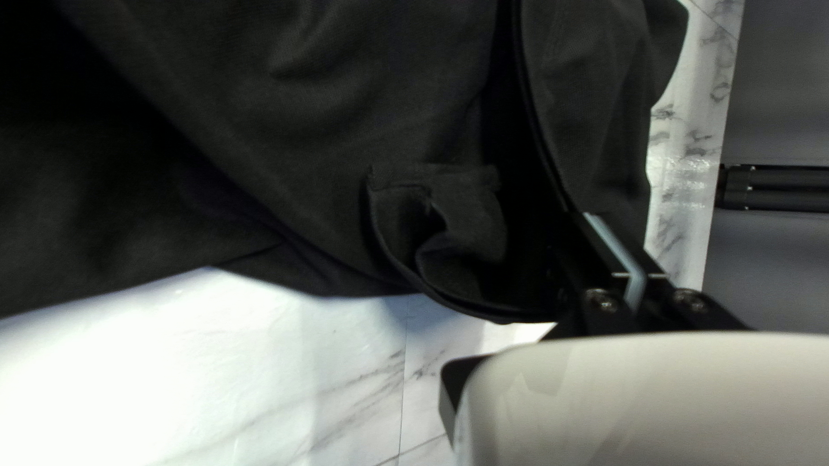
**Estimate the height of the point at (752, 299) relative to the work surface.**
Measured up from the work surface, the point at (752, 299) is at 44 millimeters.

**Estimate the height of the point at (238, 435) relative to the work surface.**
Relative to the work surface, the height of the point at (238, 435) is 0 millimeters.

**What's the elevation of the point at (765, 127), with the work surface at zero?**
The point at (765, 127) is 31 millimeters above the work surface.

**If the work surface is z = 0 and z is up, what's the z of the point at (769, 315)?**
Relative to the work surface, the height of the point at (769, 315) is 60 millimeters.

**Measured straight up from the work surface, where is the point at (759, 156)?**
Measured up from the work surface, the point at (759, 156) is at 29 millimeters.

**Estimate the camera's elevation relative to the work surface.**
The lens's height over the work surface is 155 millimeters.

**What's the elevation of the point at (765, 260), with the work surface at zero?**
The point at (765, 260) is 51 millimeters above the work surface.

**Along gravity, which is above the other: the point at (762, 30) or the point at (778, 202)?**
The one that's higher is the point at (778, 202).

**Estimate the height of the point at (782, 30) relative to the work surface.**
The point at (782, 30) is 32 millimeters above the work surface.

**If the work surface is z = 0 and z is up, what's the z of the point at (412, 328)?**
Relative to the work surface, the height of the point at (412, 328) is 0 millimeters.

